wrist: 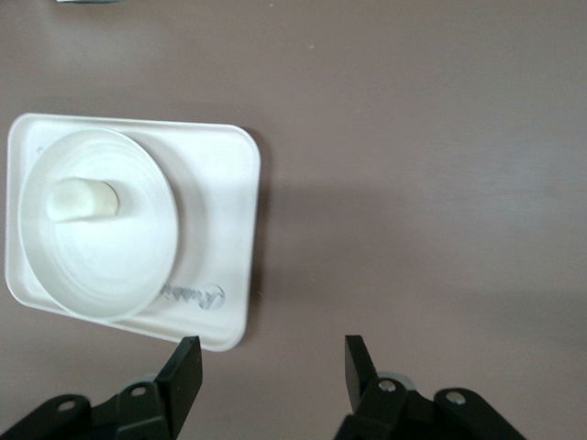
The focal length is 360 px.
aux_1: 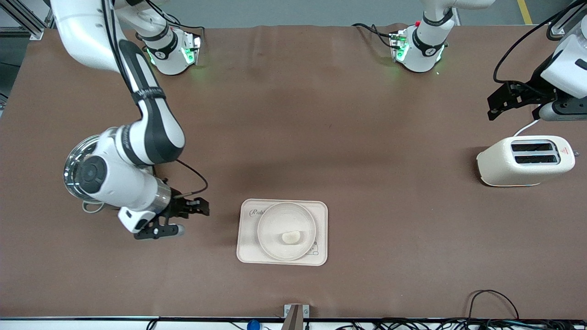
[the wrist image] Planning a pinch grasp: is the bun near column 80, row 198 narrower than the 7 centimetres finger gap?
Yes.
